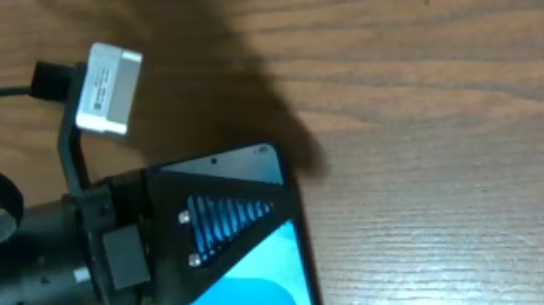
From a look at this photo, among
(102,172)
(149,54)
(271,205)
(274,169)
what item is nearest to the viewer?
(271,205)

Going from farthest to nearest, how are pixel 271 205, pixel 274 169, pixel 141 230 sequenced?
pixel 274 169
pixel 271 205
pixel 141 230

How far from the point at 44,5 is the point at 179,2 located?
0.388 ft

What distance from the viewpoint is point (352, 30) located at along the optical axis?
30.0 centimetres

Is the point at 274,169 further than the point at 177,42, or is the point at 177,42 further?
the point at 177,42

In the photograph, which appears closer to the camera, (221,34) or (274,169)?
(274,169)

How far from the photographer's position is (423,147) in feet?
0.94

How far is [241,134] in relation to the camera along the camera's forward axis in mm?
339

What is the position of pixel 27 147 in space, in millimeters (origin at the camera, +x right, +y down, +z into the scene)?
(-183, -4, 426)

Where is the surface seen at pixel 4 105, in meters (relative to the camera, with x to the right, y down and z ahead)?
(-0.203, -0.036, 0.434)

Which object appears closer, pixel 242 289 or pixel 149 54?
pixel 242 289

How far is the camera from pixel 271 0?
32.2 centimetres

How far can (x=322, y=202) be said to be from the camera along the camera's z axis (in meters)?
0.32

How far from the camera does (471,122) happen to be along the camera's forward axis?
27.5 centimetres

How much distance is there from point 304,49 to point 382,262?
13.1 cm

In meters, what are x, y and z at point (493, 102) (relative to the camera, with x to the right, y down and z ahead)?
(0.114, -0.026, 0.268)

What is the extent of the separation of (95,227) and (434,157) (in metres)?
0.17

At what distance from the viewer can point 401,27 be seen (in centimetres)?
28.7

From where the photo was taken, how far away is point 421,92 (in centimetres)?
28.5

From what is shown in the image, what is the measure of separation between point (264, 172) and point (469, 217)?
11.7 cm

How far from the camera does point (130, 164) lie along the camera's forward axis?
0.38 meters

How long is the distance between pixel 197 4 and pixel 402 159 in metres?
0.16

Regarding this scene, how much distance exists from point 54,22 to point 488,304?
34.4 cm
